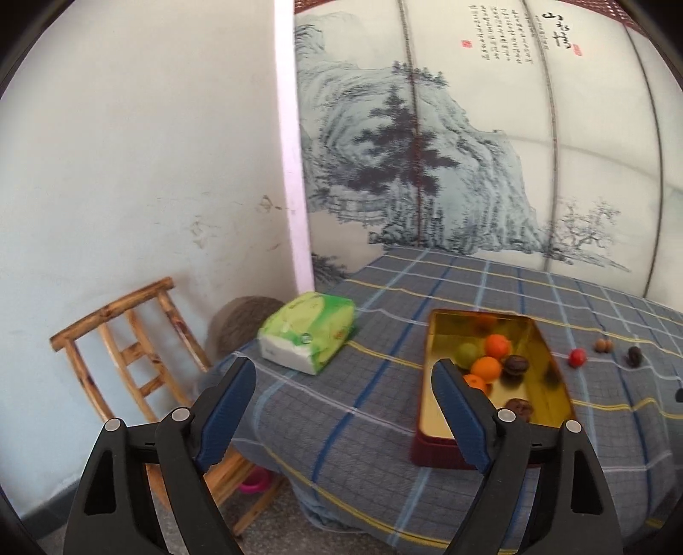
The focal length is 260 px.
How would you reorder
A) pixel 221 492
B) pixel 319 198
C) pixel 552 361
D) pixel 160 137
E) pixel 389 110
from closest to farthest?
pixel 552 361 → pixel 221 492 → pixel 160 137 → pixel 389 110 → pixel 319 198

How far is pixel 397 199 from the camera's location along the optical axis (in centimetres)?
91.0

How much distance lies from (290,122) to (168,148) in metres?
0.543

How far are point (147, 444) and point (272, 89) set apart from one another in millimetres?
1229

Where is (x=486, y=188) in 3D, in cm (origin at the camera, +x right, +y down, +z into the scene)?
(48.6, -34.1, 74.3)

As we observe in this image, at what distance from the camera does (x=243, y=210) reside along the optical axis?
0.938 metres

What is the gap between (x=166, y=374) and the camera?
22.41 inches

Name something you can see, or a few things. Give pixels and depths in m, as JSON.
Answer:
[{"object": "wooden chair", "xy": [158, 366], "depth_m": 0.554}, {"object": "green tissue pack", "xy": [310, 331], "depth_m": 0.353}, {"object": "red toffee tin", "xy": [431, 448], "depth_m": 0.189}, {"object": "green fruit", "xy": [468, 352], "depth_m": 0.315}]

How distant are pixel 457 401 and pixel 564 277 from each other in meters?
0.830

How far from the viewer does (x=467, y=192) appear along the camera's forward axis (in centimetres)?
78.1

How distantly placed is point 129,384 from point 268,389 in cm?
47.9

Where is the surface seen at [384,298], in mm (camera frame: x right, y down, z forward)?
(88, 18, 543)

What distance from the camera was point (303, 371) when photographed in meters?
0.343

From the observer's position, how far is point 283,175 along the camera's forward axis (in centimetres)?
106.6

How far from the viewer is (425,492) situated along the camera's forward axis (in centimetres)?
18.1

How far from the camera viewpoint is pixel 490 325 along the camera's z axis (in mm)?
368

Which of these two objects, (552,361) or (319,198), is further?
(319,198)

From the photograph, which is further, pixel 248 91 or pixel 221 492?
pixel 248 91
